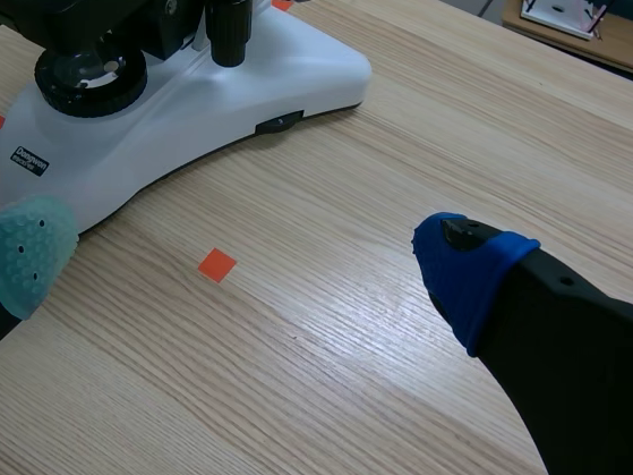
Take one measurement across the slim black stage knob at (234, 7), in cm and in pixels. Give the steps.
Physical span ≈ 2.5 cm
Endpoints: (206, 6), (252, 8)
Apparent span = sqrt((252 - 206)^2 + (8 - 6)^2) = 46 px
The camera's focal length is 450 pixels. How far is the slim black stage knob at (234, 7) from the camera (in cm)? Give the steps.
Depth = focal length * physical span / apparent span = 450 * 2.5 / 46 = 24.5 cm
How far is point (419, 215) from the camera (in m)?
0.34
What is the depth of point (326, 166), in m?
0.35
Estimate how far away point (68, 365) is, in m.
0.26
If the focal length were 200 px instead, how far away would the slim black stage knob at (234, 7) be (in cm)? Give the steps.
Depth = focal length * physical span / apparent span = 200 * 2.5 / 46 = 10.9 cm
